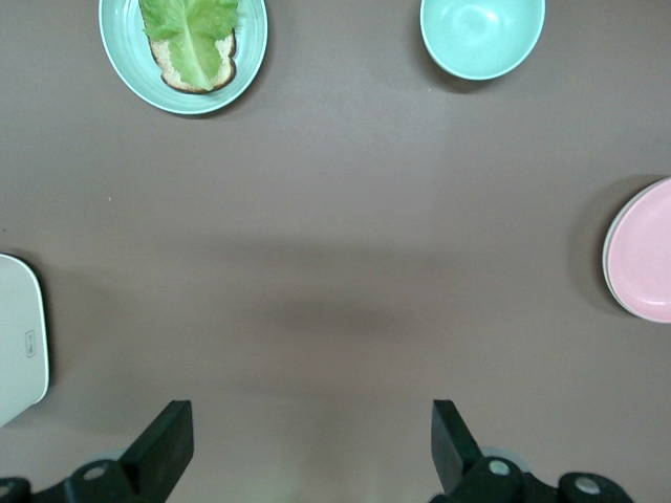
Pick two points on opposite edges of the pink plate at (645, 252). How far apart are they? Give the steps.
Physical size ≈ 15.9 cm
Opposite edges: (636, 195), (636, 315)
Size in the image = 315 − 195 = 120 px
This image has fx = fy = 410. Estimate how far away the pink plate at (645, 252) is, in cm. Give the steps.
Distance = focal length × physical size ÷ size in the image = 410 × 15.9 ÷ 120 = 54.3 cm
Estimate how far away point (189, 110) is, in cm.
50.1
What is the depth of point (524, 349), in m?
0.574
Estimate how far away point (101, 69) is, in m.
0.510
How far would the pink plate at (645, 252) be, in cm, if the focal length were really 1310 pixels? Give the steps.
Distance = focal length × physical size ÷ size in the image = 1310 × 15.9 ÷ 120 = 173.6 cm
